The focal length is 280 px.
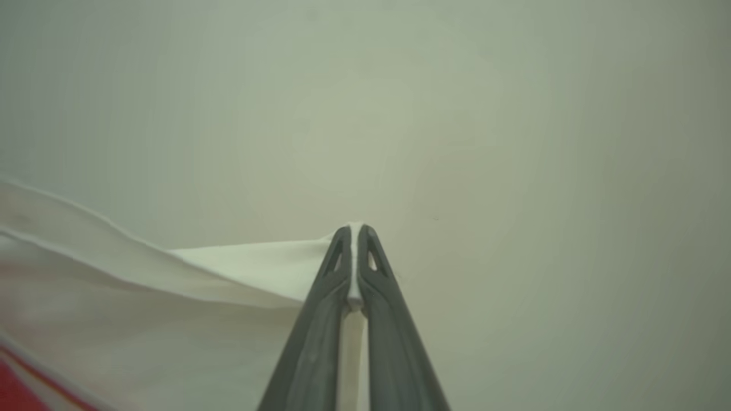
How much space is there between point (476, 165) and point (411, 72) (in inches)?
5.13

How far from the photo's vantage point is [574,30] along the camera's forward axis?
0.30m

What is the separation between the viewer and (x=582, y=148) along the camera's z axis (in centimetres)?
30.1

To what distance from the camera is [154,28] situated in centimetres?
33.2

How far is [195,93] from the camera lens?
12.69 inches

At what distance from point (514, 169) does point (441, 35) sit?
178mm

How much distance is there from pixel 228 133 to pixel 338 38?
17.2cm

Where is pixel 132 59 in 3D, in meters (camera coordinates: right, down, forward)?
(-0.286, -0.206, 0.324)

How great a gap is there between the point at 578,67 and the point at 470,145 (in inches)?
5.89

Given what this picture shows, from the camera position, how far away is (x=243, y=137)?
1.077 ft

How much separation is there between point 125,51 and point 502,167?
18.60 inches

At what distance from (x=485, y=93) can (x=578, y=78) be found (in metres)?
0.11

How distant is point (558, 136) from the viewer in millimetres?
301

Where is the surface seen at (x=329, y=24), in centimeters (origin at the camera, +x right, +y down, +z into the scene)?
(-4.5, -24.3, 32.7)

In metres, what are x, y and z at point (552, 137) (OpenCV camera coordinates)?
(0.205, -0.100, 0.301)

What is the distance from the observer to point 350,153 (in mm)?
320

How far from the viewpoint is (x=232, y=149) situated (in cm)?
33.1

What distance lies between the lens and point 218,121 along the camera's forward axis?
12.77 inches
